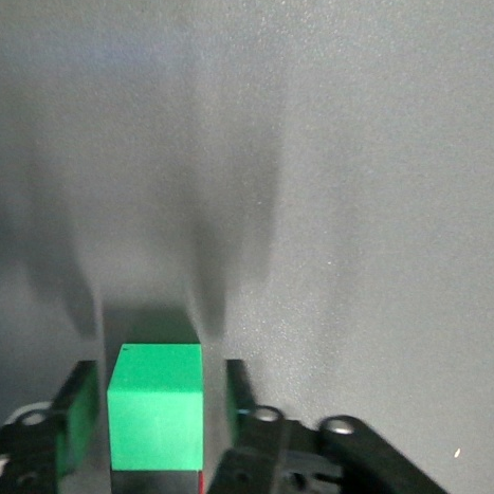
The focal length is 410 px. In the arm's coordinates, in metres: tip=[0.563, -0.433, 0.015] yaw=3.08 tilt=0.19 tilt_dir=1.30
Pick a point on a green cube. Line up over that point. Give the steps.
Green cube: pixel (154, 419)
Spot straight below the gripper: (161, 399)
Gap right in the picture ≈ 0.001 m
Gap up in the picture ≈ 0.012 m, ignoring height (the point only appears below the landing spot because of the viewpoint)
Picture right, in the arm's axes = (cos(yaw), sin(yaw)) = (cos(3.08), sin(3.08)) = (-0.998, 0.062)
Picture up, in the arm's axes = (-sin(yaw), cos(yaw)) = (-0.062, -0.998)
Move = gap right × picture right + gap up × picture up = 0.001 × (-0.998, 0.062) + 0.012 × (-0.062, -0.998) = (-0.002, -0.012) m
New position = tip + move = (0.563, -0.433) + (-0.002, -0.012) = (0.561, -0.445) m
Length of the move = √((-0.002)² + (-0.012)²) = 0.012 m
Already lined up (within 0.02 m)? 0.012 < 0.02, so yes
